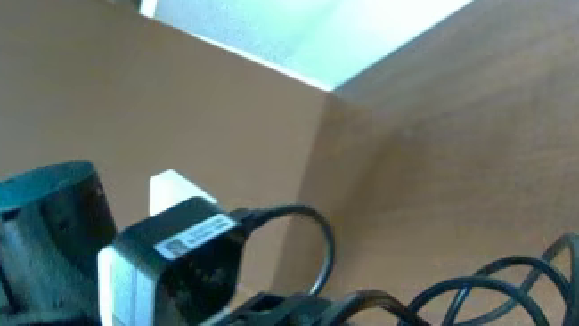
Input: How far does the spot at pixel (45, 20) lie from the point of view of this shot?
Options: 4.1 inches | 38.8 inches | 18.3 inches | 8.6 inches
Output: 38.8 inches
Input: the depth at the spot at pixel (193, 145)?
Options: 40.4 inches | 87.0 inches
Output: 40.4 inches
Input: Please verify whether the lens is less than 100 inches from the spot at pixel (38, 0).
Options: No | Yes
Output: Yes
Input: Measure the spot at pixel (193, 145) to the spot at pixel (45, 20), straight line.
Options: 26.0 inches | 12.7 inches | 53.2 inches | 6.2 inches
Output: 12.7 inches
Input: Which is farther from the spot the photo was taken from, the spot at pixel (257, 253) or the spot at pixel (396, 57)?
Options: the spot at pixel (396, 57) | the spot at pixel (257, 253)
Output: the spot at pixel (257, 253)
Input: Of the spot at pixel (237, 239) and the spot at pixel (13, 107), which sits deeper in the scene?
Options: the spot at pixel (237, 239) | the spot at pixel (13, 107)
Output: the spot at pixel (13, 107)
Input: Kindly provide the distance between the spot at pixel (257, 253) and the spot at pixel (13, 107).
Options: 11.4 inches | 18.8 inches | 31.0 inches
Output: 18.8 inches
